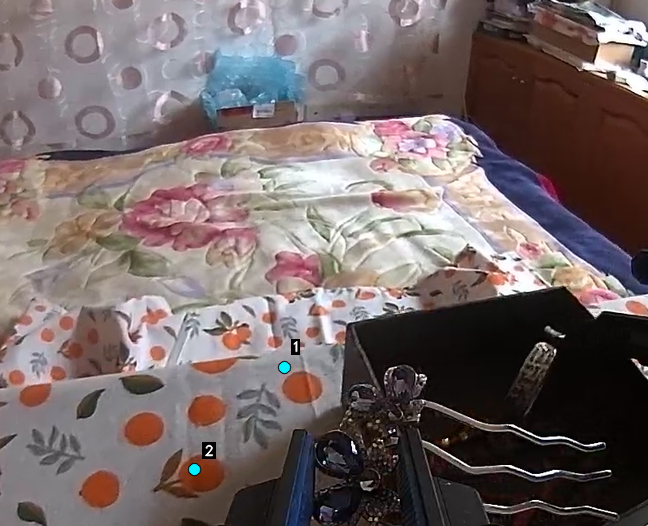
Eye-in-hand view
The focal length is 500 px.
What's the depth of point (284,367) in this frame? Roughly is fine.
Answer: 27 centimeters
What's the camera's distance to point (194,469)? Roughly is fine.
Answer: 22 centimeters
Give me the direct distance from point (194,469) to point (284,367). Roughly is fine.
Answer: 8 centimeters
